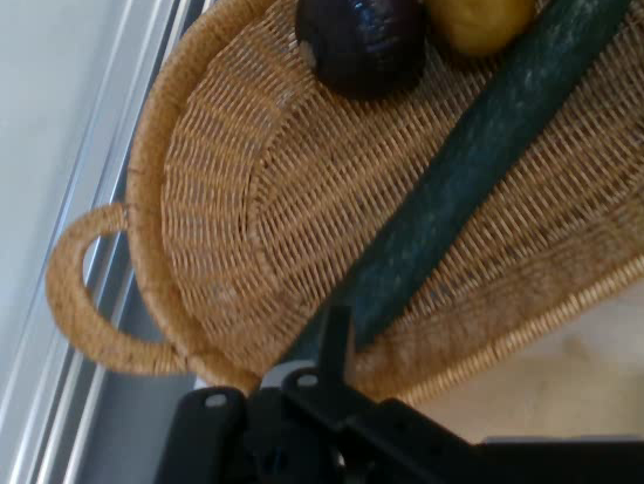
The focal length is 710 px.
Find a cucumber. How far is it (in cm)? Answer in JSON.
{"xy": [467, 163], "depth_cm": 37.0}
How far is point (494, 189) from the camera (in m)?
0.41
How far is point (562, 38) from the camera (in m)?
0.38
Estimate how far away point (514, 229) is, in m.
0.40
